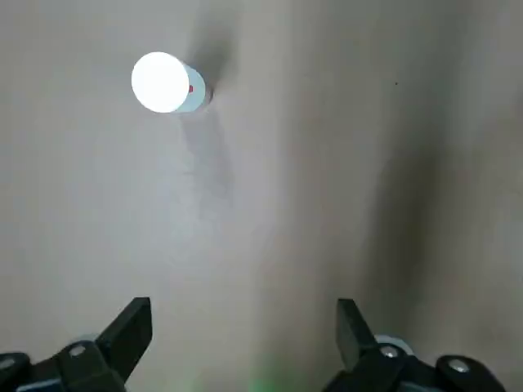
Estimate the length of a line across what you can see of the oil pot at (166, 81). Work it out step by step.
Physical size: about 5.9 cm
Opposite edges: (153, 111), (184, 63)
Apparent size = sqrt((184 - 153)^2 + (111 - 63)^2) = 57 px
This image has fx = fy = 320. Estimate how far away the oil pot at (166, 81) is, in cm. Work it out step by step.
Distance = focal length * physical size / apparent size = 320 * 5.9 / 57 = 33.1 cm
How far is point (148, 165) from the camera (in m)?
0.524
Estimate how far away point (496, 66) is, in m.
0.495
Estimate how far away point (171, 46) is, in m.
0.475
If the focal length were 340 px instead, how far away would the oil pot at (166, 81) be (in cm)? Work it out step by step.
Distance = focal length * physical size / apparent size = 340 * 5.9 / 57 = 35.2 cm
